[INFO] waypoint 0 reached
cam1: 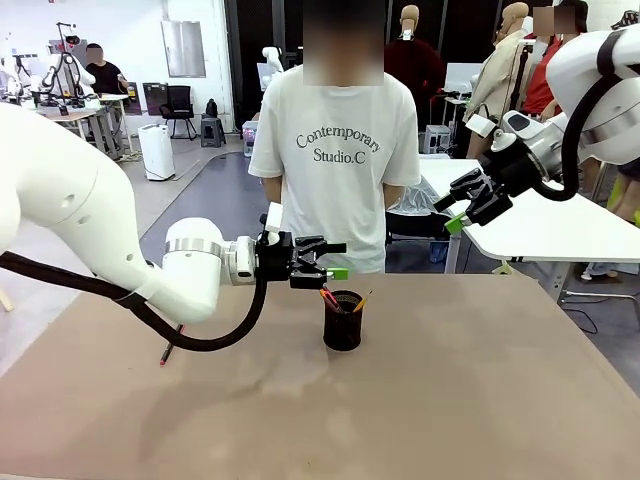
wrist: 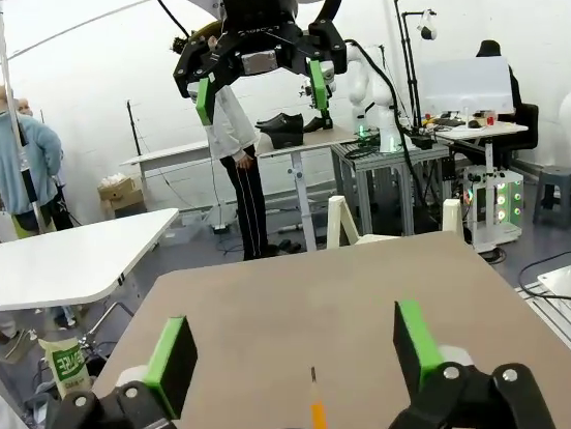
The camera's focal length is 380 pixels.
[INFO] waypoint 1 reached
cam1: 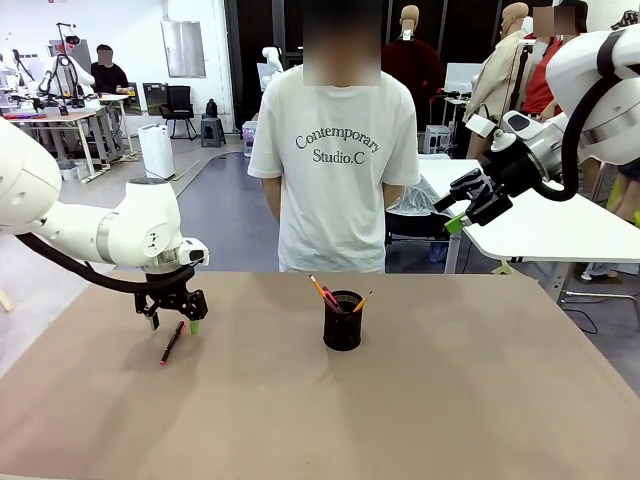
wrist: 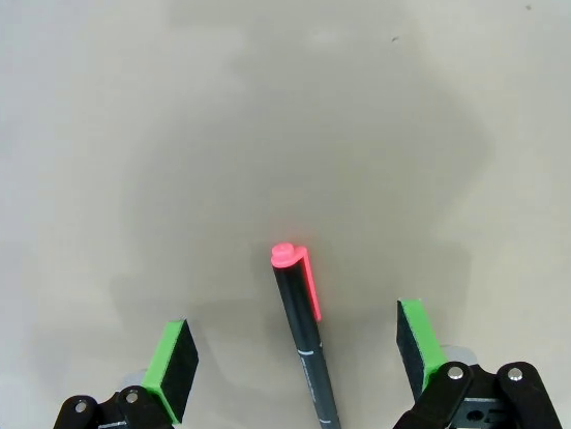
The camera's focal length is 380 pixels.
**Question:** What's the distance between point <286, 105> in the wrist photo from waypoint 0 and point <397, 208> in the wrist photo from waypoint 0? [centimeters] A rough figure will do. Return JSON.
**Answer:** {"value_cm": 169}

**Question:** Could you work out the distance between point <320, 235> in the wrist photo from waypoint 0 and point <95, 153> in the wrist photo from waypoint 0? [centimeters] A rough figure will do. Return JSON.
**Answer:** {"value_cm": 283}

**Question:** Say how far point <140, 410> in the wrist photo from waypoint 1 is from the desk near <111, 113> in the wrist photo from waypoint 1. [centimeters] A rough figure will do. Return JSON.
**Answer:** {"value_cm": 10}

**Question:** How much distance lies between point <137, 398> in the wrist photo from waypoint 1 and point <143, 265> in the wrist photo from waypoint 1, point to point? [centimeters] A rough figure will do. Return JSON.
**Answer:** {"value_cm": 6}

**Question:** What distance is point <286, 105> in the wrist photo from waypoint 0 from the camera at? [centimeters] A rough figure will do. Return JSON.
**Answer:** {"value_cm": 373}

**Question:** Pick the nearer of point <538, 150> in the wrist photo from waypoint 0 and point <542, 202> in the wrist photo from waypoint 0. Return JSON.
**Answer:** {"value": "point <542, 202> in the wrist photo from waypoint 0"}

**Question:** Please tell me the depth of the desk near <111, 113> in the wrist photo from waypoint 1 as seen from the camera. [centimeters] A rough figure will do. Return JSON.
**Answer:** {"value_cm": 12}

